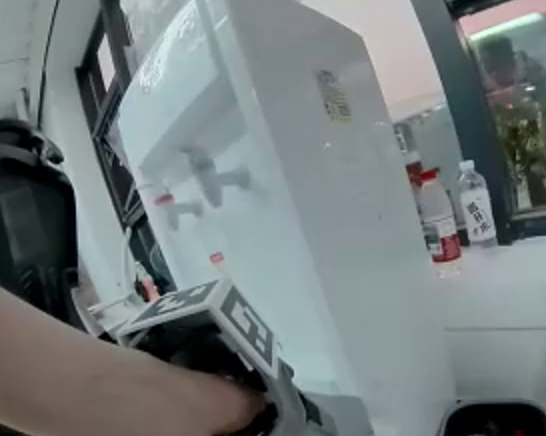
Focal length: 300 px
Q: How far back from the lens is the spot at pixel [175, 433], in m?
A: 0.125 m or so.
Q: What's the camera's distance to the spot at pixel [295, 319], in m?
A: Its depth is about 0.336 m.
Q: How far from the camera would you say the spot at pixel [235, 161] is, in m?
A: Somewhere near 0.350 m.
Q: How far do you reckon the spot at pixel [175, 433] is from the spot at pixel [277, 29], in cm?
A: Around 35.4 cm.
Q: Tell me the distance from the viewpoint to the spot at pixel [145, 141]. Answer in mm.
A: The spot at pixel [145, 141] sits about 414 mm away.
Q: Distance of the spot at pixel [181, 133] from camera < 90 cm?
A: Yes
